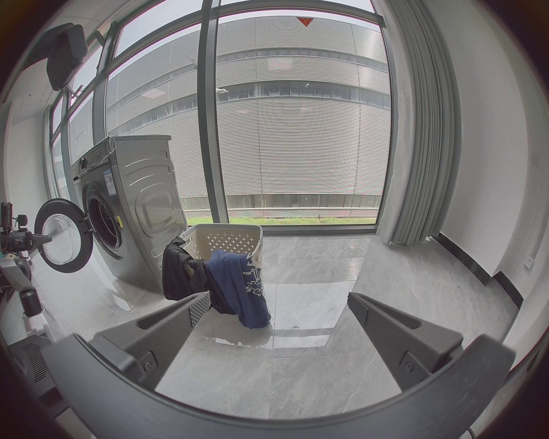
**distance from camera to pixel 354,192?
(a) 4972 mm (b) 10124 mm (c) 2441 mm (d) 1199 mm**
(d)

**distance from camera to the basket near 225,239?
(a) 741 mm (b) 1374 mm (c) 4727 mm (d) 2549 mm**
(a)

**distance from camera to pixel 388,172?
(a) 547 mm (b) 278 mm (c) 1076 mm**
(c)

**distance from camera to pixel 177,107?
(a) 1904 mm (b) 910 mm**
(b)

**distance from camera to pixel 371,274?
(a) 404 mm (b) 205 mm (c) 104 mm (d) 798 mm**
(d)

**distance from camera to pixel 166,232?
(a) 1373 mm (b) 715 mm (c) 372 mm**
(b)

